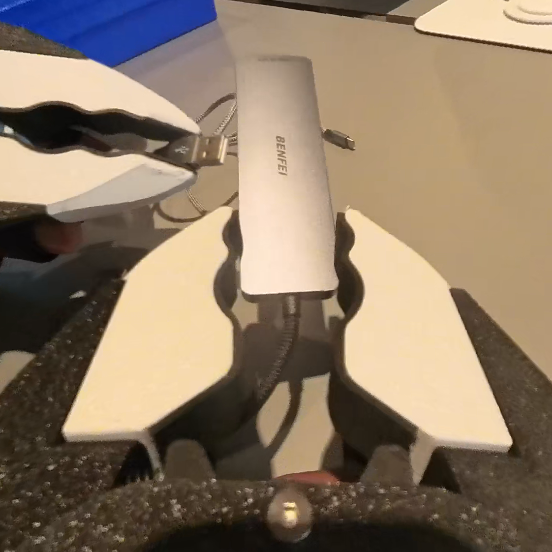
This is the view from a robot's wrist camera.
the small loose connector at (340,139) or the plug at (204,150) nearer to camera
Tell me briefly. The plug, it seems.
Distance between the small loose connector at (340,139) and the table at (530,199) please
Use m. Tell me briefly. Looks like 0.135 m.
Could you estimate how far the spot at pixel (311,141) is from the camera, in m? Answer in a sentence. I'd estimate 0.149 m.
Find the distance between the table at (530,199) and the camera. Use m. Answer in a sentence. Its depth is about 0.223 m.
